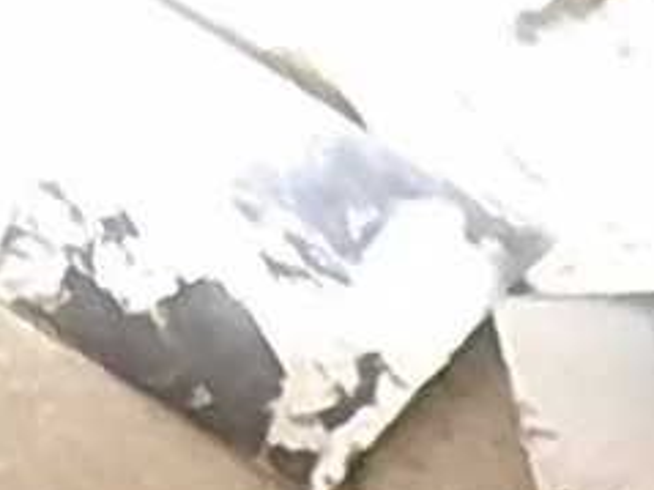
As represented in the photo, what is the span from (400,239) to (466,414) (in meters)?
0.053

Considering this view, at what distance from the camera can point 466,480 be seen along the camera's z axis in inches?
21.43

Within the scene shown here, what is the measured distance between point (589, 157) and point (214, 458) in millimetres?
135

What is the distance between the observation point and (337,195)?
0.548 m

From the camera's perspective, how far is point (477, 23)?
0.558m

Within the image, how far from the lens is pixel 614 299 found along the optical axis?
20.58 inches

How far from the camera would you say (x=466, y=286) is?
0.535m

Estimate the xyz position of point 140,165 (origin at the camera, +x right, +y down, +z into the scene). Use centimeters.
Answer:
(-5.3, -2.3, 56.6)

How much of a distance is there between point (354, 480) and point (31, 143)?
0.137 meters

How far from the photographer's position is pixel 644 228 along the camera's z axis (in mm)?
536

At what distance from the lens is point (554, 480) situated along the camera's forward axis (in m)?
0.531

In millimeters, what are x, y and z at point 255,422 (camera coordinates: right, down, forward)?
(-20, 50, 548)

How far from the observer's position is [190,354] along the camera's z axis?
21.90 inches

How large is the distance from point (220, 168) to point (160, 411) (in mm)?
71

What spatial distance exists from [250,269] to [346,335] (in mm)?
34

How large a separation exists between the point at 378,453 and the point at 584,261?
0.079 m

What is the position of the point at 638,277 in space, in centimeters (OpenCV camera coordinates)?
(8.6, 0.9, 53.2)

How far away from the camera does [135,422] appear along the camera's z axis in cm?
55.9
